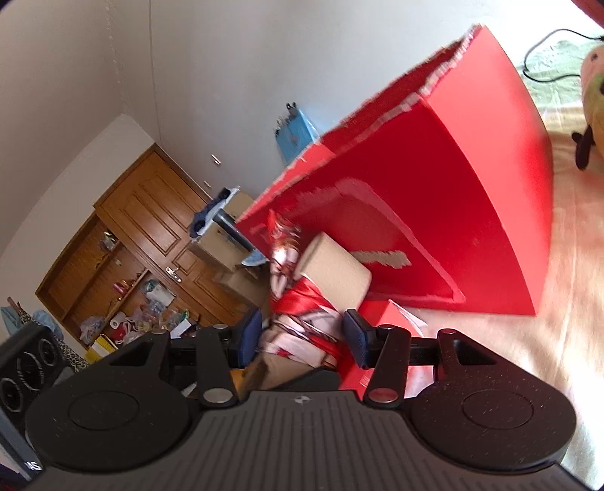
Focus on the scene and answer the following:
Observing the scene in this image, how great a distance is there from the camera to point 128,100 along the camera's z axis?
1.768 m

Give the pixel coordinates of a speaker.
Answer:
(23, 366)

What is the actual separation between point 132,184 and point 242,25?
2.044 metres

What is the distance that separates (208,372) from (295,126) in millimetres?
978

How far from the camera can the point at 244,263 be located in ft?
3.241

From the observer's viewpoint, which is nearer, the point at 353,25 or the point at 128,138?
the point at 353,25

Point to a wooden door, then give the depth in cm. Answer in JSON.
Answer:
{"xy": [159, 234], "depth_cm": 231.6}

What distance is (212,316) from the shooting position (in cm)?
243.9

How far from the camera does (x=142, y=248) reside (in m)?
2.244

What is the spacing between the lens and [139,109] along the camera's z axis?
5.950 feet

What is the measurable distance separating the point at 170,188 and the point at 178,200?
0.452 feet

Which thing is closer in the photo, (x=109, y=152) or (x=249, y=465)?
(x=249, y=465)

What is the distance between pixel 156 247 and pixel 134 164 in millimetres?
798

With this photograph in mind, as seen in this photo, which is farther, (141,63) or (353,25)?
(141,63)

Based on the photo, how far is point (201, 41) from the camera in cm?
86.1

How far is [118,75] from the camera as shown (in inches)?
60.10

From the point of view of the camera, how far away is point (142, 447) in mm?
34

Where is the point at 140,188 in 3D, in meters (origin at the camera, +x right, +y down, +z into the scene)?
(-1.509, -0.519, 2.241)

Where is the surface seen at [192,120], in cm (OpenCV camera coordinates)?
(-66.0, -73.5, 145.0)
